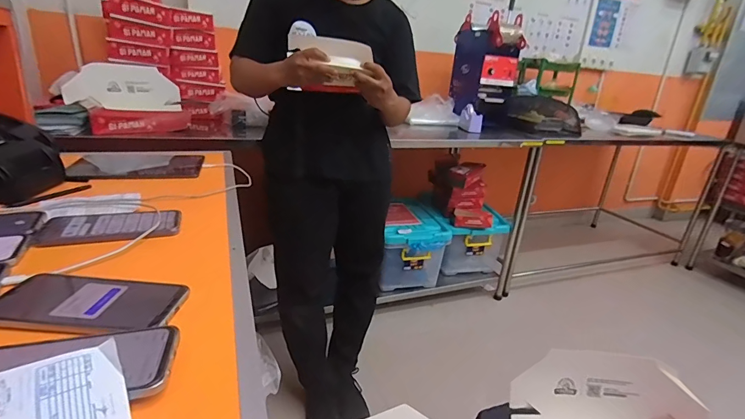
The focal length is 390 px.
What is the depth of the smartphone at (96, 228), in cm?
55.5
